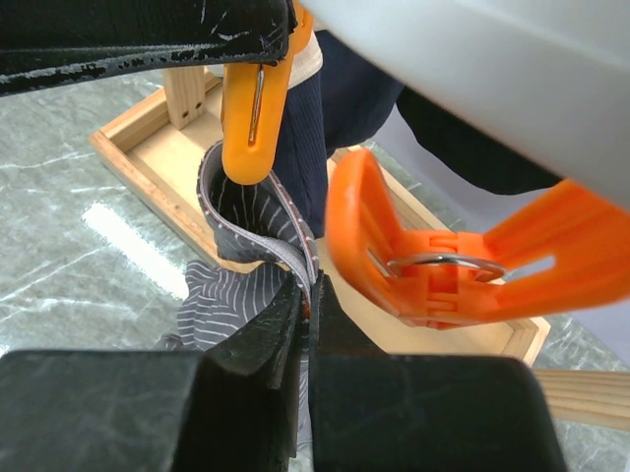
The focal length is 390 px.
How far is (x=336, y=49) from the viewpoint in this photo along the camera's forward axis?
0.895 feet

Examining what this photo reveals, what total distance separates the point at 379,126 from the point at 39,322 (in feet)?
1.332

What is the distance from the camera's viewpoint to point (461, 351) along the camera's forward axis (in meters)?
0.515

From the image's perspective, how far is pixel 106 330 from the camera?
0.416 metres

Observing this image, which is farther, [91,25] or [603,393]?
[603,393]

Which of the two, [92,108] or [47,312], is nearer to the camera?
[47,312]

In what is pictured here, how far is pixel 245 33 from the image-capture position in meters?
0.090

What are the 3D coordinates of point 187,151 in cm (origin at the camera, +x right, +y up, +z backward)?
(-17.3, 10.5, -49.2)

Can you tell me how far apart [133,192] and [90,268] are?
0.099m

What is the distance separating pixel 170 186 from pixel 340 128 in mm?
236

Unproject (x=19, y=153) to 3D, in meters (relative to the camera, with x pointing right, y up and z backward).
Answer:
(-0.353, 0.093, -0.444)

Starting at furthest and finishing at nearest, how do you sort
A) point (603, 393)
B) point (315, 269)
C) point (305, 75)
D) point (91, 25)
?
point (603, 393), point (305, 75), point (315, 269), point (91, 25)

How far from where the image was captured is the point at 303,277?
0.441ft

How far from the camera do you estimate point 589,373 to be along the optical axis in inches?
14.24

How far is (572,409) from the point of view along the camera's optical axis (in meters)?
0.349

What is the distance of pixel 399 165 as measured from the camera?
22.89 inches

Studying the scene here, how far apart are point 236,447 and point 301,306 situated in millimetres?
62
